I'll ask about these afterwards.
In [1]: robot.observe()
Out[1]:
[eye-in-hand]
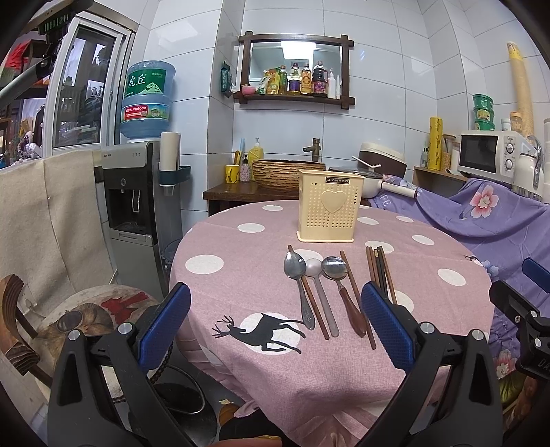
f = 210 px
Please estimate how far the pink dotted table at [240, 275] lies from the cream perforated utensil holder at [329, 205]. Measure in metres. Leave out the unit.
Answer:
0.237
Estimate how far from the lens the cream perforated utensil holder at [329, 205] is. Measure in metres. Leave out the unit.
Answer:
0.442
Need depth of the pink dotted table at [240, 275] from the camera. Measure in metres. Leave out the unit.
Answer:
0.335
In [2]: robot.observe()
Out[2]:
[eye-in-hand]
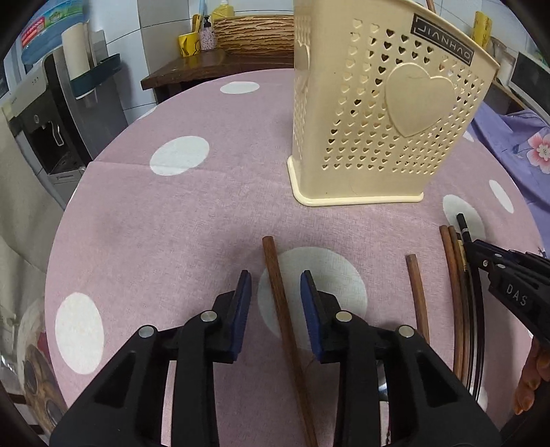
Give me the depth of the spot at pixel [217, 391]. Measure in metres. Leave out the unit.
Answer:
0.088
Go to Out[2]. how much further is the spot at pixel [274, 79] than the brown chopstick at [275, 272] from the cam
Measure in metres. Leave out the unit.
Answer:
0.212
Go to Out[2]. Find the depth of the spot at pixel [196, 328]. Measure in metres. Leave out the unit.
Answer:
0.066
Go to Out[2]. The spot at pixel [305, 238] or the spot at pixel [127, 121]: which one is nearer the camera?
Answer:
spot at pixel [305, 238]
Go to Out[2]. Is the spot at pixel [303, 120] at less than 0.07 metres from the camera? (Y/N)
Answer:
N
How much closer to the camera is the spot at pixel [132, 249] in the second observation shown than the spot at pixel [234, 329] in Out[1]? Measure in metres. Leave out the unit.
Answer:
0.083
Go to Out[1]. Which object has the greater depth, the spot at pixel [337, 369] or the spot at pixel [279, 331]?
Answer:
spot at pixel [279, 331]
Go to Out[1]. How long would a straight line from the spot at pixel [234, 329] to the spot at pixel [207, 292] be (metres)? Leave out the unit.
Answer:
0.084
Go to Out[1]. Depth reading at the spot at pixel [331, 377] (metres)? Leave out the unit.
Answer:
0.160
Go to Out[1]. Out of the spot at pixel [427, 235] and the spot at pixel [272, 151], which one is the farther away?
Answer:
spot at pixel [272, 151]
